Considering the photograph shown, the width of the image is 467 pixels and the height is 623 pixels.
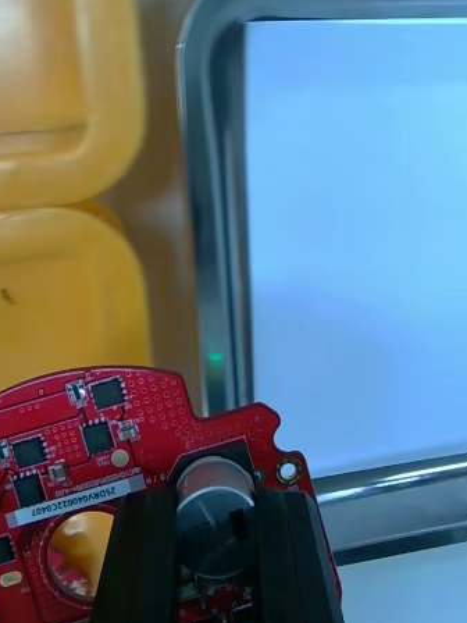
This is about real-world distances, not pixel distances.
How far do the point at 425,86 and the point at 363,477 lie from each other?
0.623ft

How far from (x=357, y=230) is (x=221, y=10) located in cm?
11.0

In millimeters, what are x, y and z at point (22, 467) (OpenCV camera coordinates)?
(-43, 32, 115)

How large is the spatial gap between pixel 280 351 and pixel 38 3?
0.571 feet

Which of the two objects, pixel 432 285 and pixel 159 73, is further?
pixel 432 285

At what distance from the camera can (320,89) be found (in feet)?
0.708

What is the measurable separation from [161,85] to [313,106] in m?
0.062

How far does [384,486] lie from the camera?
11.31 inches

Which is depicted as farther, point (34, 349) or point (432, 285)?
point (432, 285)

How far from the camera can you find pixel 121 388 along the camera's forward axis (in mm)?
115

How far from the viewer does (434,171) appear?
0.237 m

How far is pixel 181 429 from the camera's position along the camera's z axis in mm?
117

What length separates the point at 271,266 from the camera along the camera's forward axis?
0.783 ft

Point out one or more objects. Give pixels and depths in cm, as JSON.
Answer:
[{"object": "white-lined metal tray", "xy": [196, 166], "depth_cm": 19.5}, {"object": "round red circuit board", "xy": [52, 444], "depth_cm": 11.5}]

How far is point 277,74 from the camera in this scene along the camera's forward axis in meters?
0.210

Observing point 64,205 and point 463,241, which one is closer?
point 64,205

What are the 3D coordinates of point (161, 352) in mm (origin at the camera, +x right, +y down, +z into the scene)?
(-32, 18, 246)

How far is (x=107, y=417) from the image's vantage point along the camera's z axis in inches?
4.55
